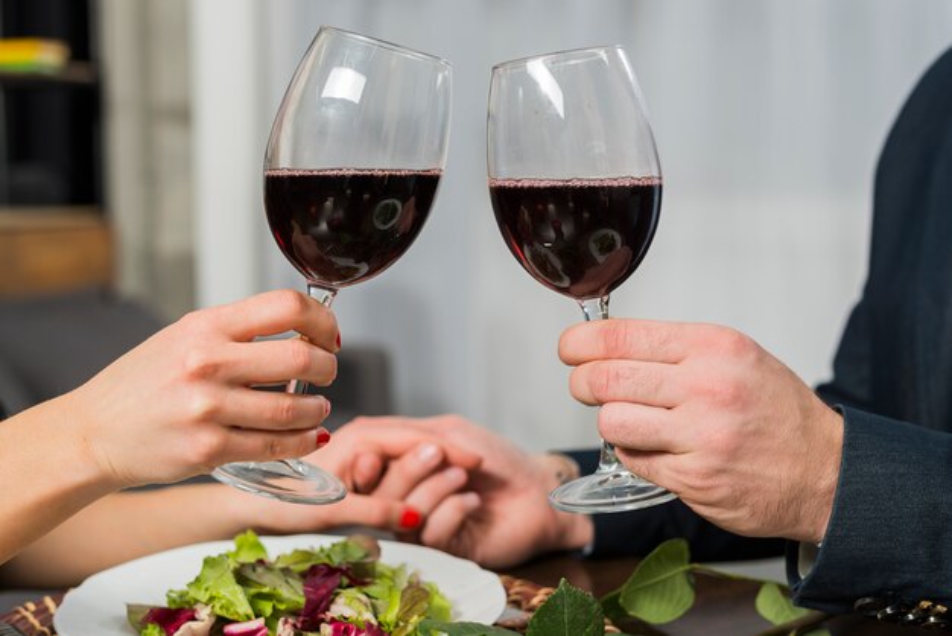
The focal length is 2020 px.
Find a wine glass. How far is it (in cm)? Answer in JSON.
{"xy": [350, 190], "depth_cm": 85.8}
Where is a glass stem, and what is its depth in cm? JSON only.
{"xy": [592, 315], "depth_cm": 90.5}
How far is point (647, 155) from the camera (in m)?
0.858
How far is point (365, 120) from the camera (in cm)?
85.4
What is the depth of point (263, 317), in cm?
81.3
